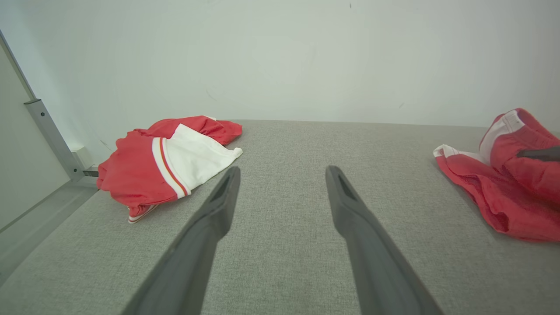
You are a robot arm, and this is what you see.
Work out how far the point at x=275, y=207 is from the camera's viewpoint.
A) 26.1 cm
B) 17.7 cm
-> A
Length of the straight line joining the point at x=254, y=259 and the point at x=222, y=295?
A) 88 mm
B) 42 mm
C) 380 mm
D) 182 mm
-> B
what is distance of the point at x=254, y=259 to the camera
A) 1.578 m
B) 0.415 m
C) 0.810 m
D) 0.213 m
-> D
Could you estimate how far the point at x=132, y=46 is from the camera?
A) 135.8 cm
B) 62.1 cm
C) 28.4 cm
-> B
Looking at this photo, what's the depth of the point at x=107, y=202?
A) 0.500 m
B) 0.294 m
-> B
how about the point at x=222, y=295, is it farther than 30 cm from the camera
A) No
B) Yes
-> A
